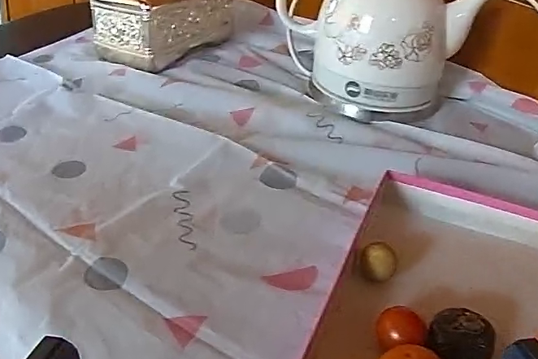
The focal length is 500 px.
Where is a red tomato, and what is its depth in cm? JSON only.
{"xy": [399, 325], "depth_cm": 27.0}
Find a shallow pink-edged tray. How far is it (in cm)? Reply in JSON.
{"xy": [530, 270], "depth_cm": 34.7}
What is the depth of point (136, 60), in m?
0.593
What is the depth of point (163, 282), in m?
0.314
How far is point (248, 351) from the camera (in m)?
0.276
